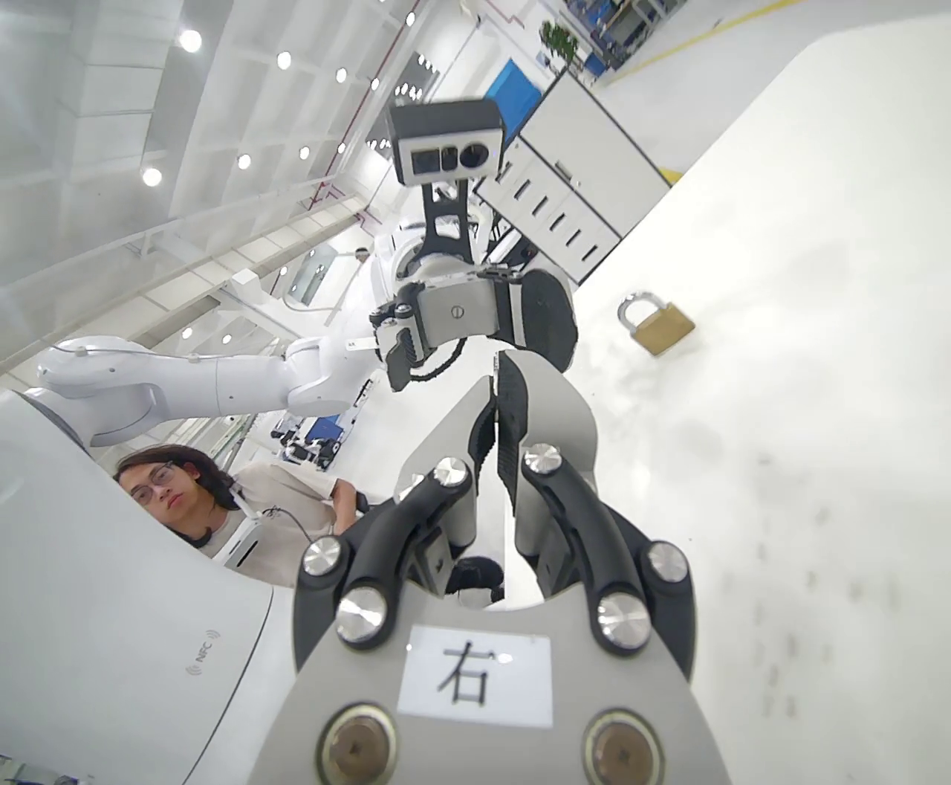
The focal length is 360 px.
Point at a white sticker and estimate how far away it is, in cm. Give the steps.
Position in the image: (457, 674)
Edge pixels: (404, 670), (551, 683)
Span in pixels = sqrt((551 - 404)^2 + (683 - 670)^2) = 148 px
Physical span: about 2.2 cm
Distance from the camera = focal length * physical span / span in pixels = 360 * 2.2 / 148 = 5.4 cm
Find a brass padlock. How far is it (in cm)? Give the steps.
Position in the image: (665, 325)
Edge pixels: (635, 340), (668, 303)
Span in pixels = sqrt((668 - 635)^2 + (340 - 303)^2) = 50 px
Physical span: about 4.1 cm
Distance from the camera = focal length * physical span / span in pixels = 360 * 4.1 / 50 = 29.5 cm
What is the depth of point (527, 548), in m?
0.092
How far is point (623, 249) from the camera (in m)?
0.488
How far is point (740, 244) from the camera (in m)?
0.303
